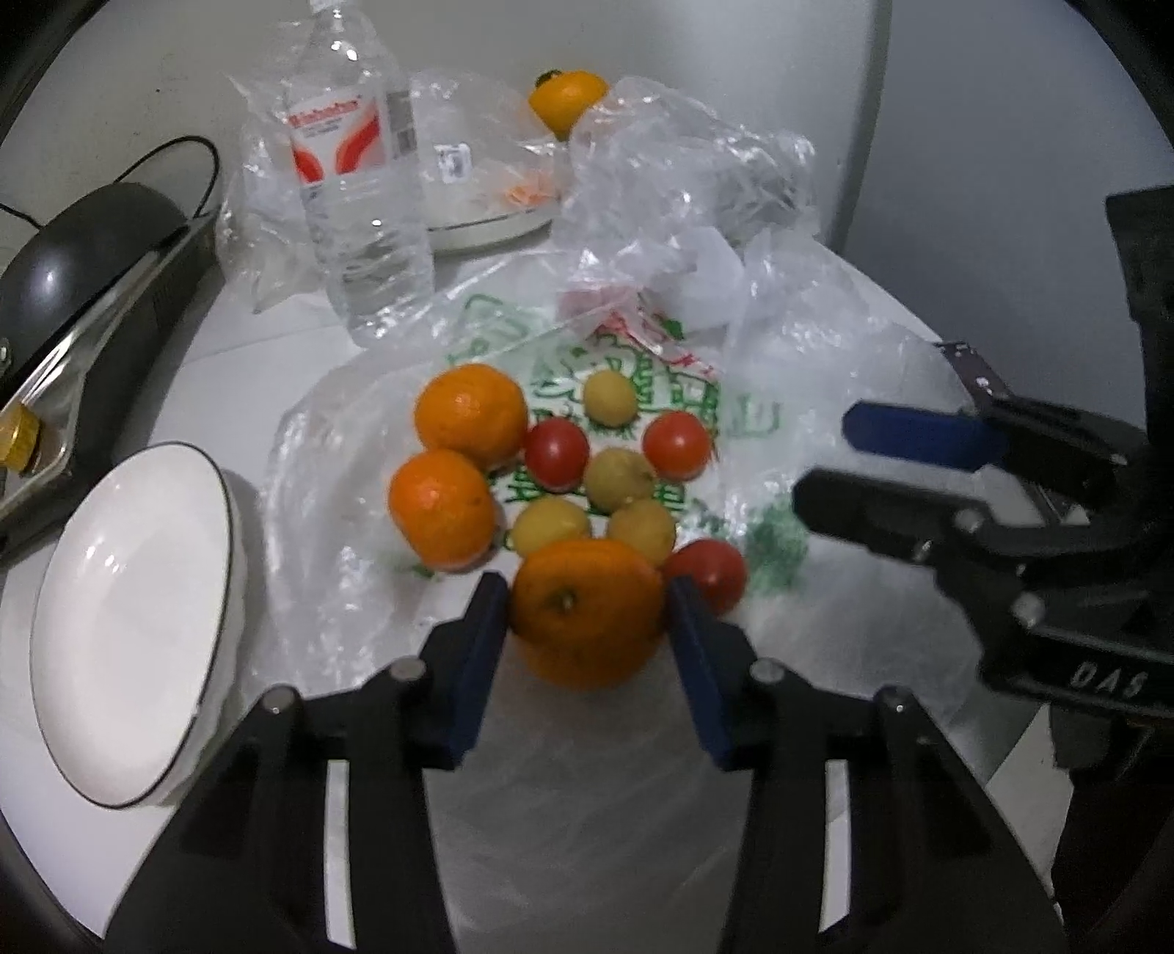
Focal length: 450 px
Edge to edge, the tomato at (556, 452) spans 2.5 centimetres.
The depth of the tomato at (556, 452) is 16.7 centimetres.
